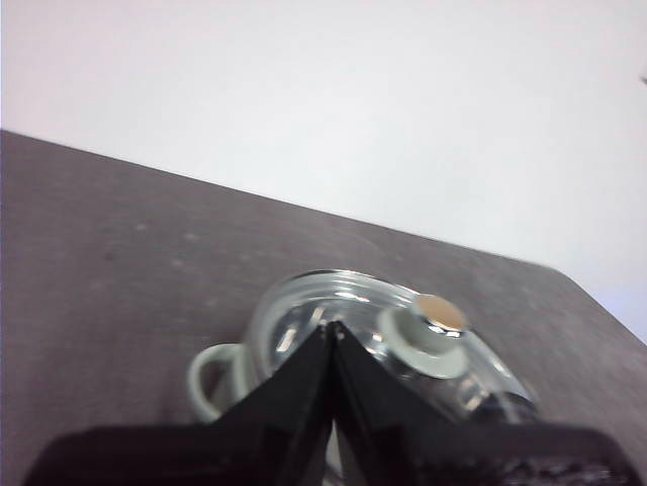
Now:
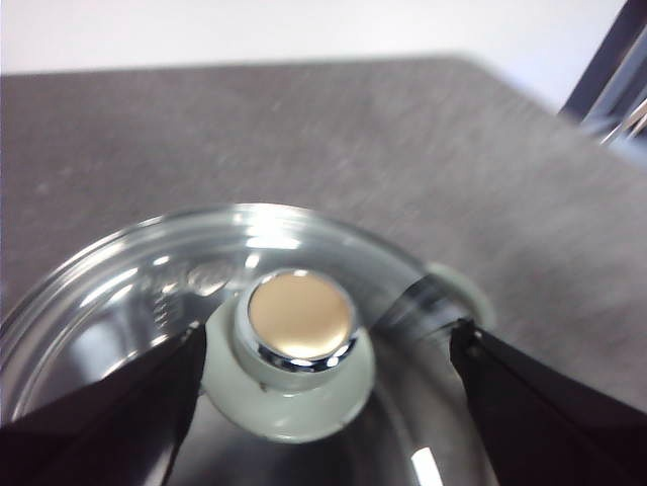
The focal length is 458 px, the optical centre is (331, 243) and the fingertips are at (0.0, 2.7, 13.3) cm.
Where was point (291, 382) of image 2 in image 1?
[428, 341]
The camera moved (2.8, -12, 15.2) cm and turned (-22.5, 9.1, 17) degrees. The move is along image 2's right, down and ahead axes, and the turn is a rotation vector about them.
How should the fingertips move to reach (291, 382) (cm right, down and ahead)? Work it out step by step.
Same point in image 1: (428, 341)
Lens distortion: small
With the camera's turn undone = (428, 341) rotated by (22.5, -9.1, -17) degrees = (351, 139)
Disparity in y = 139 − 382 = -243 px
Pixels from centre = 139 − 243 = -104 px
Depth = (focal length × move down − pixels from centre × move ahead) / disparity = (458 × (-12) − (-104) × 15.2) / (-243) = (-5496 − (-1580.8)) / (-243) = -3915.2 / (-243) = 16.1 cm
Right of the camera = (x − centre x) × depth / focal length = (291 − 331) × 16.1 / 458 = -1.4 cm
Down from the camera = (y − centre y) × depth / focal length = (382 − 243) × 16.1 / 458 = 4.9 cm
From the fingertips = (right, down, depth) − fingertips = (-1.4, 4.9, 16.1) − (0.0, 2.7, 13.3) = (-1.4, 2.2, 2.8) cm
Between the fingers? no
